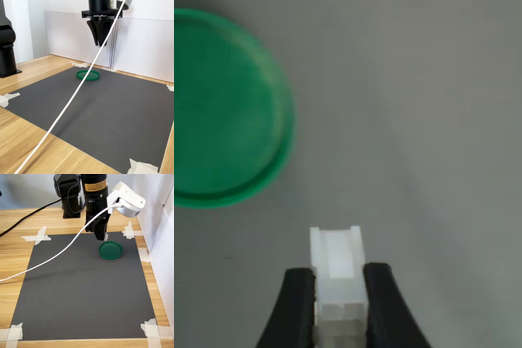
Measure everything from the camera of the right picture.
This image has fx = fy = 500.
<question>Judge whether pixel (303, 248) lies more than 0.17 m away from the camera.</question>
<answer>yes</answer>
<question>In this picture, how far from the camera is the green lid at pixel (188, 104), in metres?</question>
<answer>0.213 m</answer>
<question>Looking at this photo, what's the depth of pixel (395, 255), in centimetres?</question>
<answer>25.5 cm</answer>
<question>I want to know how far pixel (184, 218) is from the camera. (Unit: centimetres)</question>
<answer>23.6 cm</answer>
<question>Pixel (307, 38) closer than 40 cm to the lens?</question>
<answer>yes</answer>
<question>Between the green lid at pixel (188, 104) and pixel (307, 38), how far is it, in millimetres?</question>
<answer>59 mm</answer>
